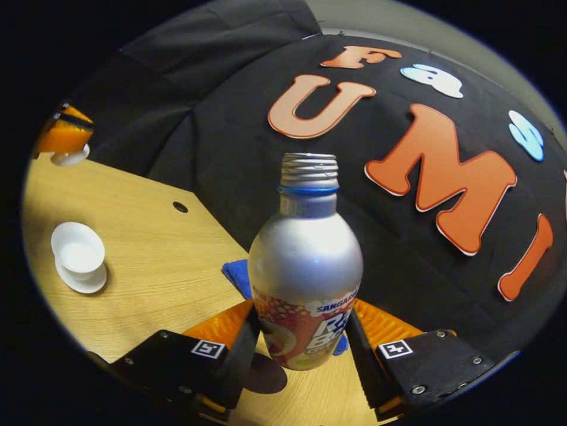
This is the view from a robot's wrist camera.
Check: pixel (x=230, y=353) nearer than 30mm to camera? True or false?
False.
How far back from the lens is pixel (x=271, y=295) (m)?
0.077m.
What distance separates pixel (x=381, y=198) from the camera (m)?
0.387m.
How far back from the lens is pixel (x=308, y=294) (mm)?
70mm.
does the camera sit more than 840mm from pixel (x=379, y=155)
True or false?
False.
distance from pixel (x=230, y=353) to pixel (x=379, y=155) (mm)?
478mm.
